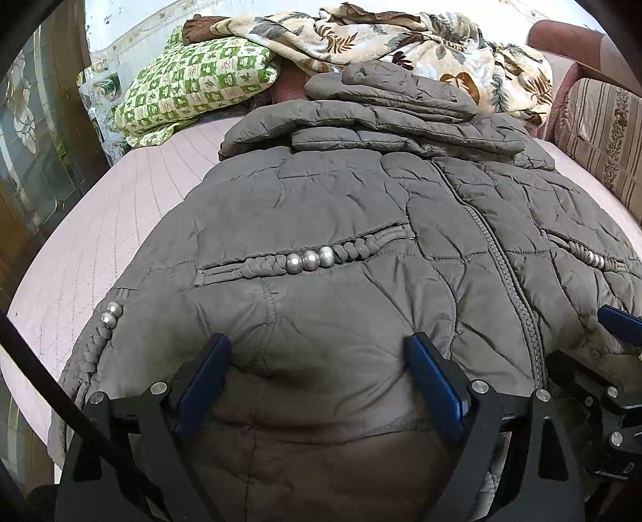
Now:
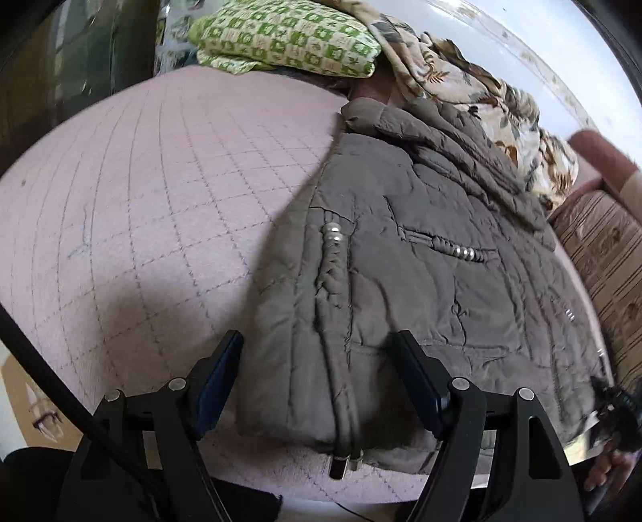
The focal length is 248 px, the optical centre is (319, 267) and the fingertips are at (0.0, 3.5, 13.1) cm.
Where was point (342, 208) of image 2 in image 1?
[134, 278]
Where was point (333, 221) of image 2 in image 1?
[114, 300]
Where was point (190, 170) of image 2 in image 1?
[88, 276]
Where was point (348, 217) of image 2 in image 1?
[134, 286]
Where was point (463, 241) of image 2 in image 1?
[312, 241]
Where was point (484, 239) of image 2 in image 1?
[367, 215]
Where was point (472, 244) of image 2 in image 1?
[334, 238]
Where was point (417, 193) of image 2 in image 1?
[249, 203]
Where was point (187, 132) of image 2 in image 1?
[99, 234]
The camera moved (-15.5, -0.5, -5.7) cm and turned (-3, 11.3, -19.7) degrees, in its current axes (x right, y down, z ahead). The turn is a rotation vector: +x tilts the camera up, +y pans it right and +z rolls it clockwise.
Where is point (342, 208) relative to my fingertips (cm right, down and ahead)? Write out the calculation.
Same point in image 1: (134, 278)
Lens distortion: too large to triangulate
Depth by eye ≈ 16.0 cm
Right of the camera = (x - centre x) * depth / focal length = (342 - 319) * 16.0 / 248 = 1.5 cm
Down from the camera = (y - centre y) * depth / focal length = (208 - 267) * 16.0 / 248 = -3.8 cm
Offset = (right, down, depth) - fingertips = (1.5, -3.8, 16.0) - (0.0, 3.5, 13.1) = (1.5, -7.3, 2.9) cm
Between the fingers? no
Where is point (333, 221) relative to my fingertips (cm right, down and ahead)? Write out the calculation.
Same point in image 1: (114, 300)
Lens distortion: too large to triangulate
Depth by eye ≈ 14.7 cm
Right of the camera = (x - centre x) * depth / focal length = (333 - 319) * 14.7 / 248 = 0.8 cm
Down from the camera = (y - centre y) * depth / focal length = (221 - 267) * 14.7 / 248 = -2.7 cm
Offset = (right, down, depth) - fingertips = (0.8, -2.7, 14.7) - (0.0, 3.5, 13.1) = (0.8, -6.2, 1.6) cm
Between the fingers? no
